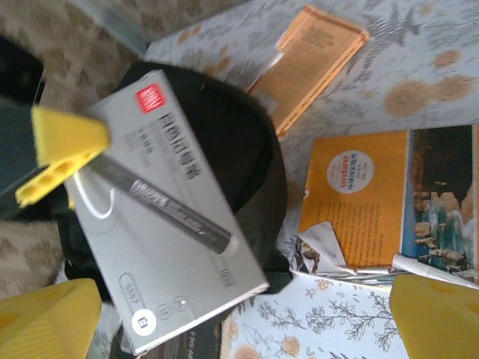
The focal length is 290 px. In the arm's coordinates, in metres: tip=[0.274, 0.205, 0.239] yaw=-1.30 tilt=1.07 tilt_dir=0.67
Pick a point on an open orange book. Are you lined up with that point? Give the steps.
Open orange book: pixel (359, 202)
Spot straight below the gripper: (388, 316)
Offset right in the image: about -0.003 m
Offset up in the image: about 0.107 m
Image right, in the arm's axes = (cos(yaw), sin(yaw)) = (cos(-1.30), sin(-1.30)) = (0.267, -0.964)
Image up, in the arm's axes = (-sin(yaw), cos(yaw)) = (0.964, 0.267)
Move = offset right * image right + offset up * image up = -0.003 * (0.267, -0.964) + 0.107 * (0.964, 0.267) = (0.102, 0.031) m
Target = tip + move = (0.274, 0.205) + (0.102, 0.031) = (0.376, 0.236) m
Distance to move = sqrt(0.102^2 + 0.031^2) = 0.107 m
Lined up (within 0.02 m)? 0.107 >= 0.02, so no
